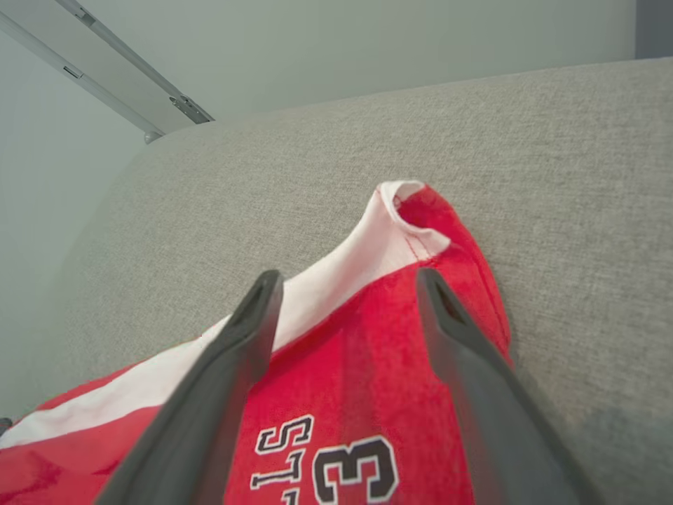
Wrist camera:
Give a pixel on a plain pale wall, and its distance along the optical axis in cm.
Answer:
<378, 41>, 47.5 cm
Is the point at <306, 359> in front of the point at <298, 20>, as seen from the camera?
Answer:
Yes.
